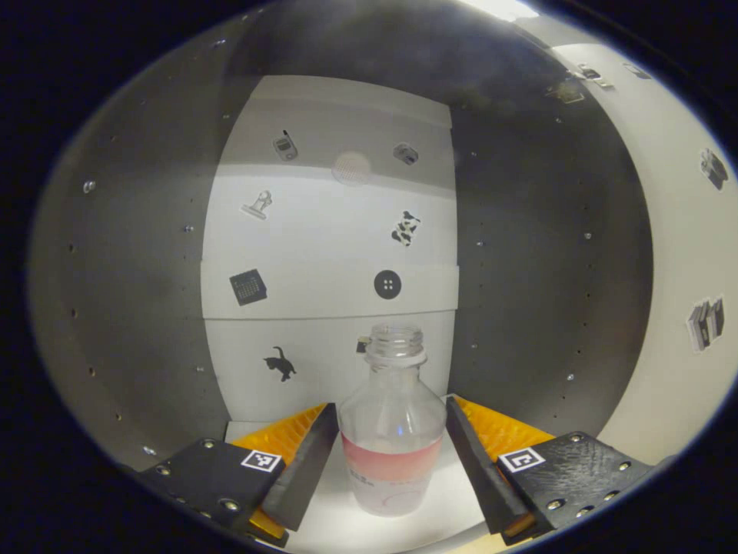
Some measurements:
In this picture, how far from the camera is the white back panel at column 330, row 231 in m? 0.308
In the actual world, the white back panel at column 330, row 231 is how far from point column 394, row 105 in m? 0.301
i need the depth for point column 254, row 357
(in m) 0.275
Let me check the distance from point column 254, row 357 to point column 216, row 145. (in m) 0.310
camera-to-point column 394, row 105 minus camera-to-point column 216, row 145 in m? 0.118
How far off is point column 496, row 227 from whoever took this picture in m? 0.296
